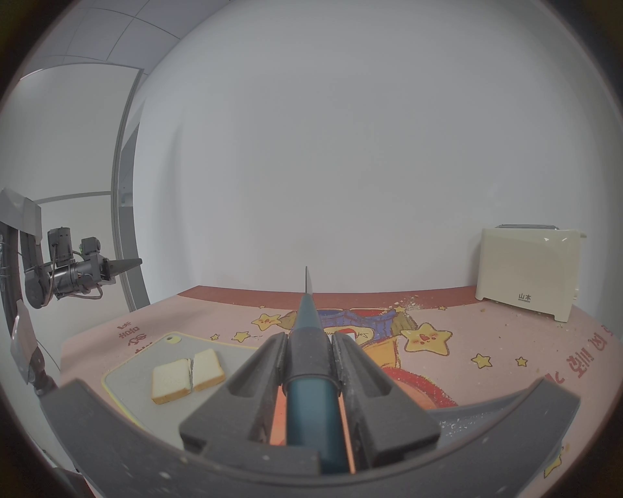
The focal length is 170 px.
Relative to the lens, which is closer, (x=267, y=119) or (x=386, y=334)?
(x=386, y=334)

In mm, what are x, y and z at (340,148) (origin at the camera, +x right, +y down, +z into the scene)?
(75, -267, 402)

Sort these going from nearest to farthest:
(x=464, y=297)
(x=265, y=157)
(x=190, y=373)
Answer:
(x=190, y=373)
(x=464, y=297)
(x=265, y=157)

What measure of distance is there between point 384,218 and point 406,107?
1.029 feet

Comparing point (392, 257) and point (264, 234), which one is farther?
point (264, 234)

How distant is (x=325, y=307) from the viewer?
38.7 cm

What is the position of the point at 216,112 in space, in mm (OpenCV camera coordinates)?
(-391, -561, 515)

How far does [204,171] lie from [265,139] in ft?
1.00

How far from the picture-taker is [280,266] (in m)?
0.51

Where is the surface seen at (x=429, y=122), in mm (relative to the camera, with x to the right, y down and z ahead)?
(304, -330, 314)

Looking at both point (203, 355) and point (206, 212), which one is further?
point (206, 212)

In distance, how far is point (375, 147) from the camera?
373mm

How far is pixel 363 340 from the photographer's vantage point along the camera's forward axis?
250mm

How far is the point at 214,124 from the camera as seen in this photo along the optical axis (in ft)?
1.72

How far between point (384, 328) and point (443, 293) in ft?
0.68

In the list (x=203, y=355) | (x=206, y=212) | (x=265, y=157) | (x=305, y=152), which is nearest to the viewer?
(x=203, y=355)

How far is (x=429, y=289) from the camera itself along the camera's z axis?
379mm

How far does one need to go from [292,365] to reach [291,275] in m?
0.44

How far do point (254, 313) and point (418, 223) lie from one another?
458 mm

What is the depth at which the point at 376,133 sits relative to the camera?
1.200ft

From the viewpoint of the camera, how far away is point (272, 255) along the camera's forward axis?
51.2 cm

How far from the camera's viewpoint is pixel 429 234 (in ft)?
1.19

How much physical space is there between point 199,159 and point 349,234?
2.205ft
